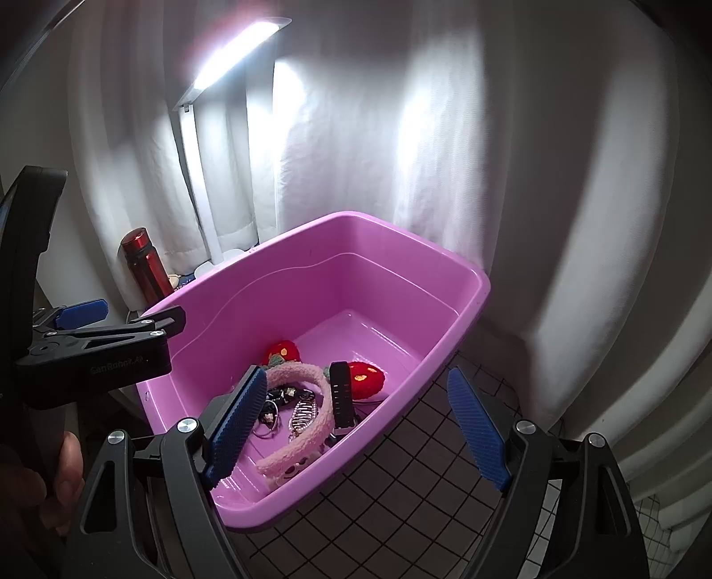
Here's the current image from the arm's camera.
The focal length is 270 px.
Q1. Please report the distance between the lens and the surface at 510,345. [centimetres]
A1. Roughly 37.5 centimetres.

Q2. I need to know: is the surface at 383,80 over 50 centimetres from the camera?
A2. No.

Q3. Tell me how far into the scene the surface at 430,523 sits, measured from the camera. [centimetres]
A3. Roughly 25.1 centimetres.

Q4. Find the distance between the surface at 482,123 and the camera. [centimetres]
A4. Roughly 19.3 centimetres.

